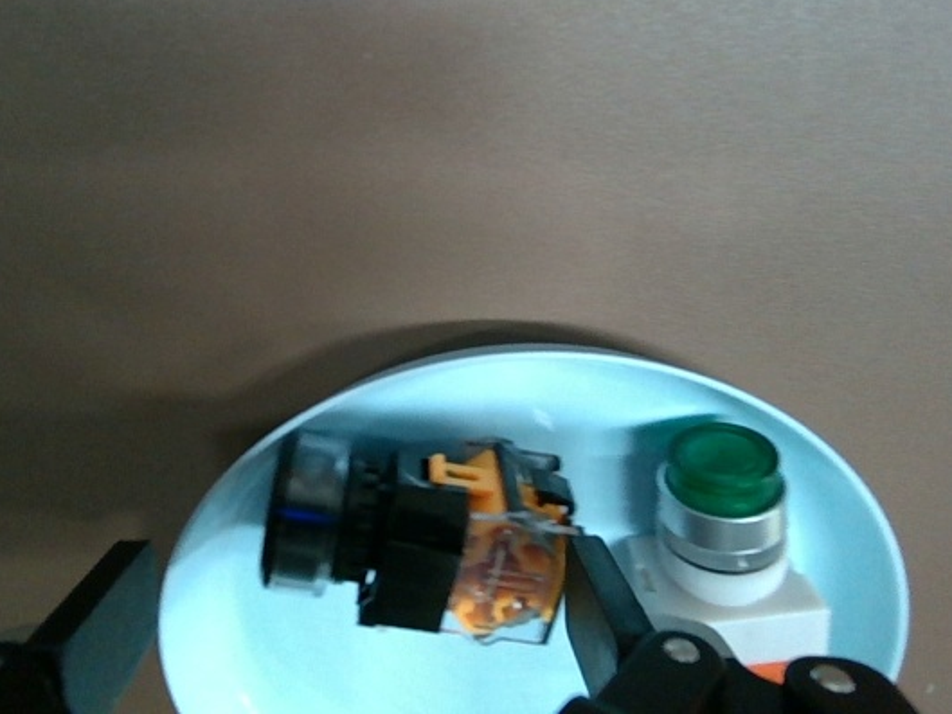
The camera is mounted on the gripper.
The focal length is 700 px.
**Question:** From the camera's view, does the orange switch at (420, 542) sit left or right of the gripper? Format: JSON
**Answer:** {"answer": "right"}

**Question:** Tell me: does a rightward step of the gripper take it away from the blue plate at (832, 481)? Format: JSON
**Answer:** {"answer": false}

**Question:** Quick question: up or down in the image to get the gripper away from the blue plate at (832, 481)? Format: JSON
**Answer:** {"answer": "down"}

